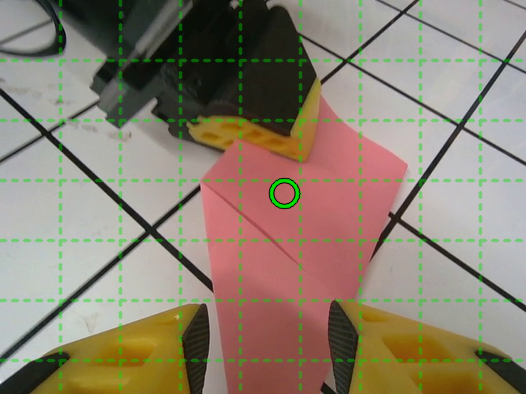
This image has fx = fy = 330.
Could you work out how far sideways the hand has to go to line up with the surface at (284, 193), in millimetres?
9 millimetres right.
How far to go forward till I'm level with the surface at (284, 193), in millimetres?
97 millimetres.
